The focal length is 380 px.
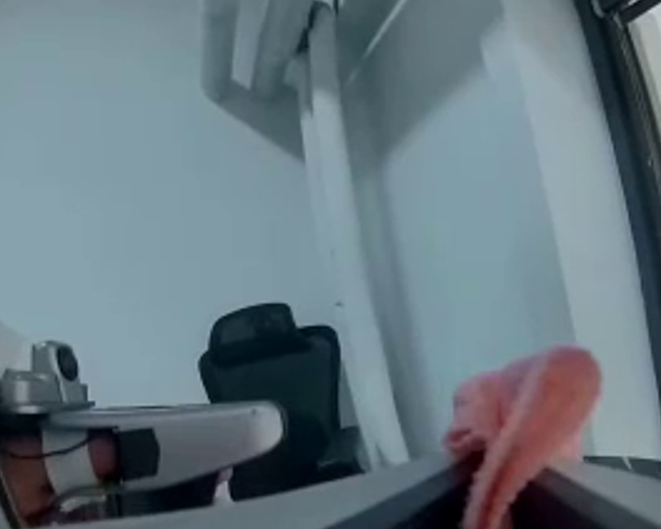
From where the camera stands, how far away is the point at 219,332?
53.18 inches

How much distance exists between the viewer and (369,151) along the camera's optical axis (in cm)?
138.3

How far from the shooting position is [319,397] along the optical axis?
1279 mm

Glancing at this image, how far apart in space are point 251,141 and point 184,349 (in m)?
0.814

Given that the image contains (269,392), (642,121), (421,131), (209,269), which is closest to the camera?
(642,121)

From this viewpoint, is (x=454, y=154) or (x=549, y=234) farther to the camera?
(x=454, y=154)

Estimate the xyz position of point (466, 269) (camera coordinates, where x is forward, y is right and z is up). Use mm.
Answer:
(872, 322, -13)

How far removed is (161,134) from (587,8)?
4.929 feet

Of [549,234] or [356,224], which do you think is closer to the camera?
[549,234]

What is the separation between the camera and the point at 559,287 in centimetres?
56.6

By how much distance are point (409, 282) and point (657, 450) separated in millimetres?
872

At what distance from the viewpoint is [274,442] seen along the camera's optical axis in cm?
17.4

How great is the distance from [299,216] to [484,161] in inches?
36.83

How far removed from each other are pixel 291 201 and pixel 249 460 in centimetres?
144.4

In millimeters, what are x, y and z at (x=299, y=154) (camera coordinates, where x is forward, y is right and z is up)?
(1598, -141, 445)

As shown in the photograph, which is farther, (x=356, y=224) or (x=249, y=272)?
(x=249, y=272)

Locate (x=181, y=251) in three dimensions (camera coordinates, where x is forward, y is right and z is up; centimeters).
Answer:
(148.0, -54.8, 4.4)

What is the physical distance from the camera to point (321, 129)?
114.1cm

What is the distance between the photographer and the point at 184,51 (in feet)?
5.124

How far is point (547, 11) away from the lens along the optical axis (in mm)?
625

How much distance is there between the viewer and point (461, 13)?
0.737 m

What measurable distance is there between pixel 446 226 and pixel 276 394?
799mm

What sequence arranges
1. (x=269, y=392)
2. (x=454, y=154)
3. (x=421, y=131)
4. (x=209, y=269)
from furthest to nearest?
(x=209, y=269), (x=269, y=392), (x=421, y=131), (x=454, y=154)
